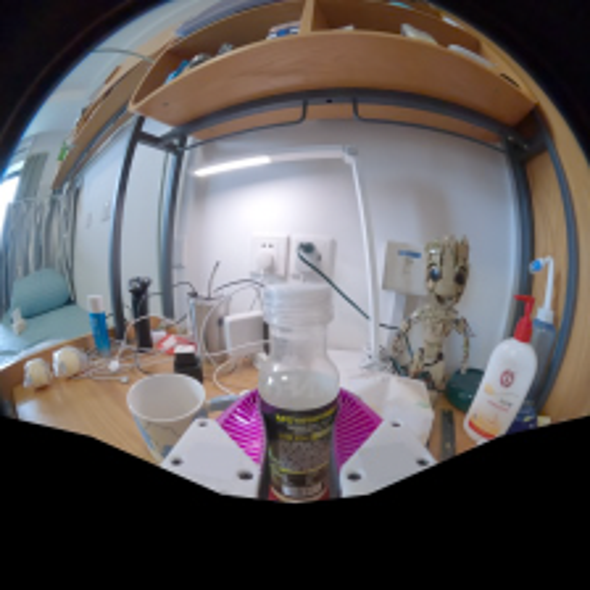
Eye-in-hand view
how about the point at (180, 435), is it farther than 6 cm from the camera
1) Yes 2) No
1) Yes
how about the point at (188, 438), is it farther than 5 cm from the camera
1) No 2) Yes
2) Yes
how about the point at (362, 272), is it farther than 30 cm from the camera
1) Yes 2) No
1) Yes
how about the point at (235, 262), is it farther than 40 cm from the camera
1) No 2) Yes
2) Yes
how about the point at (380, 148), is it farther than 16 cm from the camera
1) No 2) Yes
2) Yes
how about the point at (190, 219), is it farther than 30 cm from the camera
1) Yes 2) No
1) Yes
